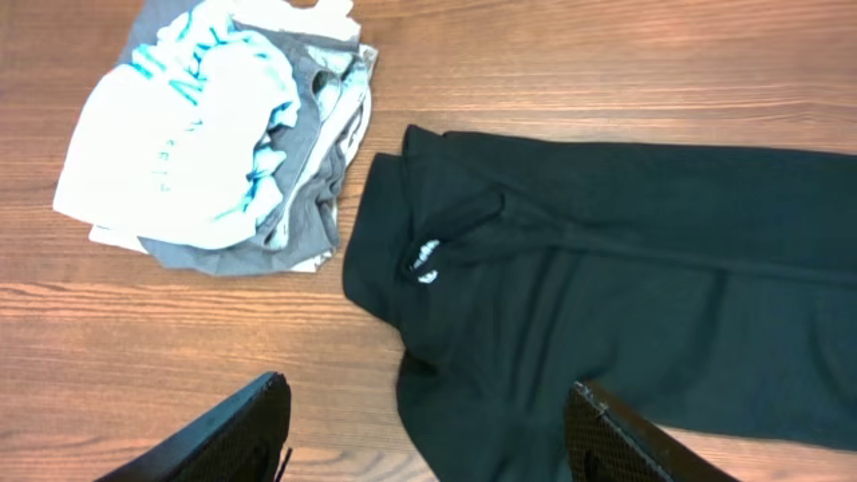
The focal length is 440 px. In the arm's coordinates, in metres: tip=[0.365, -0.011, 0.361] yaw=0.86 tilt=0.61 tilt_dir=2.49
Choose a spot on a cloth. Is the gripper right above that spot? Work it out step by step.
Cloth: pixel (635, 267)
Going straight down, the gripper lands at: (442, 327)
Error right in the image: about 0.204 m
Error up in the image: about 0.065 m
Image right, in the arm's axes = (cos(yaw), sin(yaw)) = (cos(0.86), sin(0.86)) = (0.652, 0.758)
Image up, in the arm's axes = (-sin(yaw), cos(yaw)) = (-0.758, 0.652)
Move = error right * image right + error up * image up = 0.204 * (0.652, 0.758) + 0.065 * (-0.758, 0.652) = (0.084, 0.197) m
Goal = tip + move = (0.365, -0.011) + (0.084, 0.197) = (0.449, 0.186) m
Length of the move = sqrt(0.084^2 + 0.197^2) = 0.214 m
Lined up (within 0.02 m)? 0.214 >= 0.02, so no
